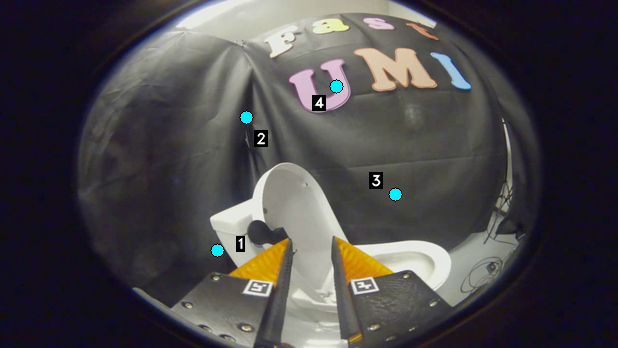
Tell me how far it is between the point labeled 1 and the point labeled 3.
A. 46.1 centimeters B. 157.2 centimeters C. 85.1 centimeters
C

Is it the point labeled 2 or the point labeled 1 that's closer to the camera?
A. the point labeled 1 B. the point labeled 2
A

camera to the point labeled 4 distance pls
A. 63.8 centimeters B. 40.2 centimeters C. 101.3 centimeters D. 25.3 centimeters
A

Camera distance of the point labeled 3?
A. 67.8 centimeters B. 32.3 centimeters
A

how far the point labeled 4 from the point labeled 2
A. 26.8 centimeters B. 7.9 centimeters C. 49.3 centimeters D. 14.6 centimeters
C

